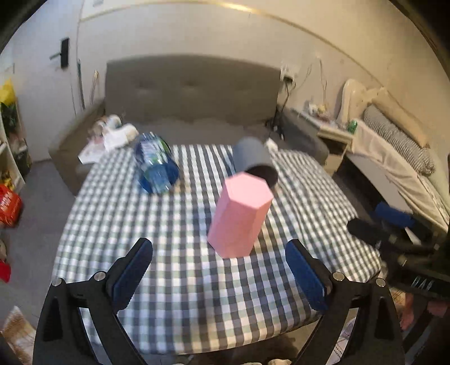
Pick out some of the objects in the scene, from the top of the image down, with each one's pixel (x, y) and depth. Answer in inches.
- gray sofa: [186, 99], 37.5 in
- green can: [351, 127], 41.0 in
- white nightstand: [338, 141], 47.6 in
- dark gray cylinder: [250, 156], 11.2 in
- blue plastic bottle: [158, 172], 10.3 in
- pink hexagonal prism: [244, 202], 6.4 in

